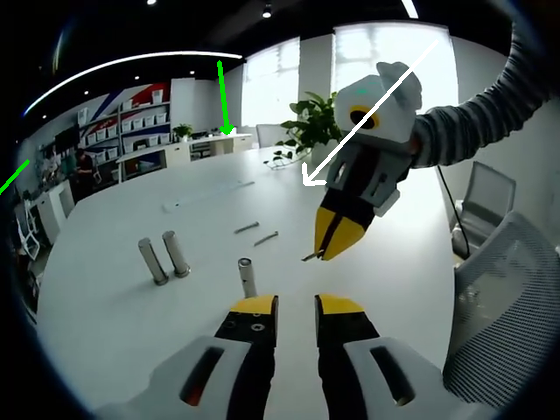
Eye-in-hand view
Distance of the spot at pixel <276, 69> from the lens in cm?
Approximately 282.6 cm.
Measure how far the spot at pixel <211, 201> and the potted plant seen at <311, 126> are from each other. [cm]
Approximately 54.6 cm.
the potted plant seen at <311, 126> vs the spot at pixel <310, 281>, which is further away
The potted plant seen at <311, 126>.
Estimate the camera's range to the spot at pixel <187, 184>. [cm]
Approximately 57.2 cm.
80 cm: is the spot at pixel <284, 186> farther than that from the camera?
No.
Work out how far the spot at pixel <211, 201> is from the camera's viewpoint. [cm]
Approximately 44.0 cm.
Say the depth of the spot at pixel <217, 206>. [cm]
Approximately 41.9 cm.
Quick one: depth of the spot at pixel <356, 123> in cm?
Approximately 14.5 cm.
